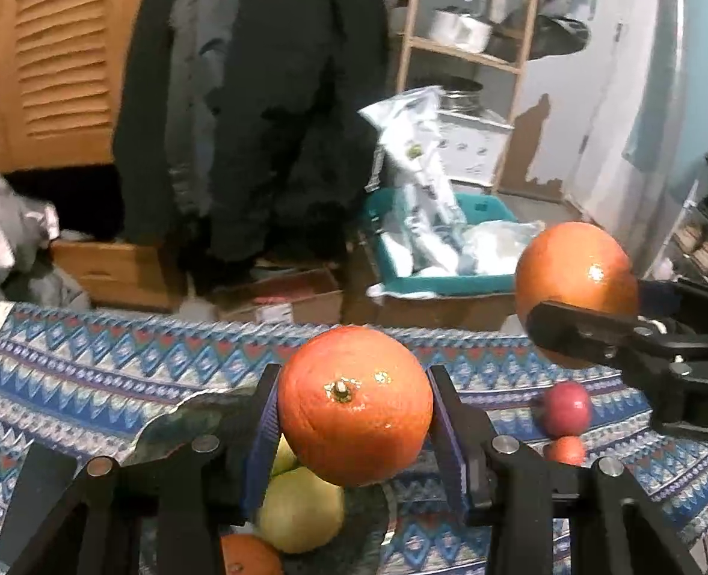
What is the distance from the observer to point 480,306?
0.675 m

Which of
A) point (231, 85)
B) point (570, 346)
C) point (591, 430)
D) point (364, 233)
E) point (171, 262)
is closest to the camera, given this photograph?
point (570, 346)

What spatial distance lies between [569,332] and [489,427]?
55 mm

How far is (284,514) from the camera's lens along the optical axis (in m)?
0.247

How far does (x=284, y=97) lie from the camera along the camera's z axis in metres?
0.474

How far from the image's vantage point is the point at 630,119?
1318 mm

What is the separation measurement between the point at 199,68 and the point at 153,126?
12.4cm

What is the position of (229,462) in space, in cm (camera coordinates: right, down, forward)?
(-2.8, 3.9, 7.3)

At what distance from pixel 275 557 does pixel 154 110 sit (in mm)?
606

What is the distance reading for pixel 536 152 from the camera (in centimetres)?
165.3

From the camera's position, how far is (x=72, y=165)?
569mm

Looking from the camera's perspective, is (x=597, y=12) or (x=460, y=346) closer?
(x=460, y=346)

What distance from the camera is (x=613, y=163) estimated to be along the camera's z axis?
1.488 m

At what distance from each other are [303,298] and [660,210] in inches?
60.89

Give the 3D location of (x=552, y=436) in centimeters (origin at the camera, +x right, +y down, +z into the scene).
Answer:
(24.8, 18.8, 38.7)

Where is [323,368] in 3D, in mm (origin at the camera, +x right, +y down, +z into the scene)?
(-8, 20, 91)

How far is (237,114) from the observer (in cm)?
46.5

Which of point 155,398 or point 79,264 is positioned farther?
point 79,264

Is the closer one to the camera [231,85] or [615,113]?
[231,85]

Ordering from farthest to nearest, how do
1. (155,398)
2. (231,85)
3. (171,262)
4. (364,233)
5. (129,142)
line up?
(171,262) → (364,233) → (129,142) → (231,85) → (155,398)

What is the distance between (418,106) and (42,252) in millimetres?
925

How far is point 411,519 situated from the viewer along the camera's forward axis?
280 millimetres

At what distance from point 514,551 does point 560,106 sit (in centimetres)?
198.9
